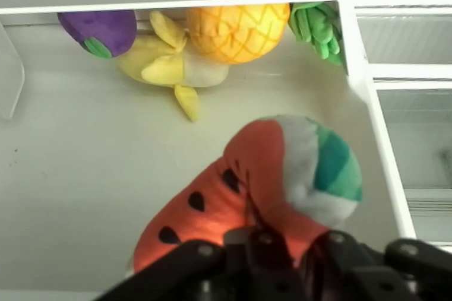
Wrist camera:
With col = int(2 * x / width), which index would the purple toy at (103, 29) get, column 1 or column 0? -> column 0
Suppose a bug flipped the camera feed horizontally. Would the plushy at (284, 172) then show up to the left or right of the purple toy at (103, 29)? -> left
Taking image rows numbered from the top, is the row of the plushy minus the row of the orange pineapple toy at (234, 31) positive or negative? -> positive
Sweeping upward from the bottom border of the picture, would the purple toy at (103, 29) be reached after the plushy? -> yes
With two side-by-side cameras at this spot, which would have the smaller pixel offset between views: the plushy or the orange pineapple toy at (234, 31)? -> the orange pineapple toy
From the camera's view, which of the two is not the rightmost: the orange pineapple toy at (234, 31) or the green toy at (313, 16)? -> the orange pineapple toy
